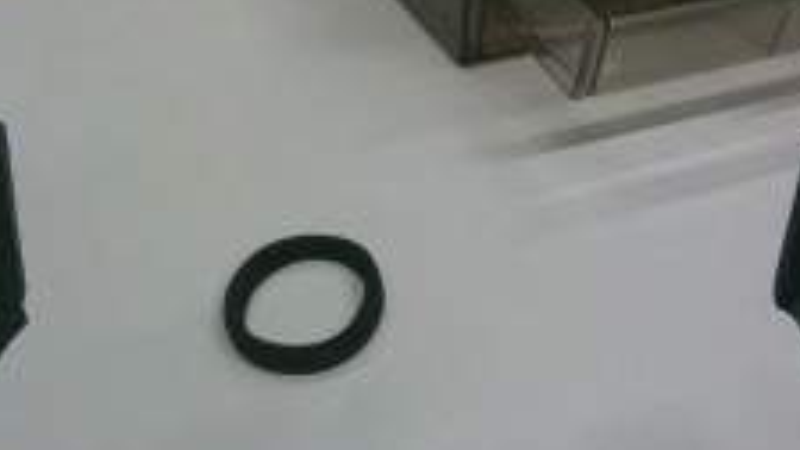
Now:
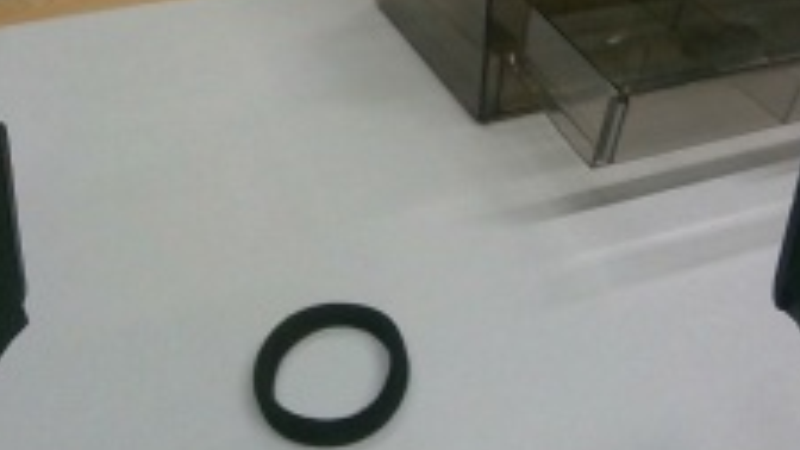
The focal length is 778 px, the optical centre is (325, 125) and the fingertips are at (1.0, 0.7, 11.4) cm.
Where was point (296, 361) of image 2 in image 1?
[269, 291]
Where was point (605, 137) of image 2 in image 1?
[586, 64]
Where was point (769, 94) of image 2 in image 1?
[755, 27]
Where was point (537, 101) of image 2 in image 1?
[523, 44]
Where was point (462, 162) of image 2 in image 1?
[443, 103]
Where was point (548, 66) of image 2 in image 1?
[529, 0]
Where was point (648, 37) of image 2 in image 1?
out of view
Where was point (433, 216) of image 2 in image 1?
[413, 153]
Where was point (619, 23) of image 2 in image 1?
out of view
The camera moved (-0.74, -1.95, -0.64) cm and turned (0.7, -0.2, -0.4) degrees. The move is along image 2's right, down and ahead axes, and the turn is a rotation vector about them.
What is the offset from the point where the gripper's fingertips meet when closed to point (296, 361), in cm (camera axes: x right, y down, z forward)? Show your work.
In image 1: (269, 291)
Lens distortion: small
With the camera's turn undone = (269, 291) rotated by (-0.7, 0.2, 0.4) degrees = (270, 301)
Parallax in y = 301 - 361 = -60 px
Pixels from centre = 301 - 125 = 176 px
Depth = (focal length · move down - pixels from centre · move ahead) / parallax = (778 · (-1.95) - 176 · (-0.64)) / (-60) = (-1517.1 - (-112.64)) / (-60) = -1404.46 / (-60) = 23.4 cm
Right of the camera = (x - centre x) · depth / focal length = (296 - 325) · 23.4 / 778 = -0.9 cm
Down from the camera = (y - centre y) · depth / focal length = (361 - 125) · 23.4 / 778 = 7.1 cm
From the fingertips = (right, down, depth) - fingertips = (-0.9, 7.1, 23.4) - (1.0, 0.7, 11.4) = (-1.9, 6.4, 12.0) cm
Is that point where the fingertips would close? no
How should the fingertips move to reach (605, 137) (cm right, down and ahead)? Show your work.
In image 1: (586, 64)
Lens distortion: small
With the camera's turn undone = (586, 64) rotated by (-0.7, 0.2, 0.4) degrees = (589, 75)
Parallax in y = 75 - 137 = -62 px
Pixels from centre = 75 - 125 = -50 px
Depth = (focal length · move down - pixels from centre · move ahead) / parallax = (778 · (-1.95) - (-50) · (-0.64)) / (-62) = (-1517.1 - 32) / (-62) = -1549.1 / (-62) = 25.0 cm
Right of the camera = (x - centre x) · depth / focal length = (605 - 325) · 25.0 / 778 = 9.0 cm
Down from the camera = (y - centre y) · depth / focal length = (137 - 125) · 25.0 / 778 = 0.4 cm
From the fingertips = (right, down, depth) - fingertips = (9.0, 0.4, 25.0) - (1.0, 0.7, 11.4) = (8.0, -0.3, 13.6) cm
Is that point where the fingertips would close? no
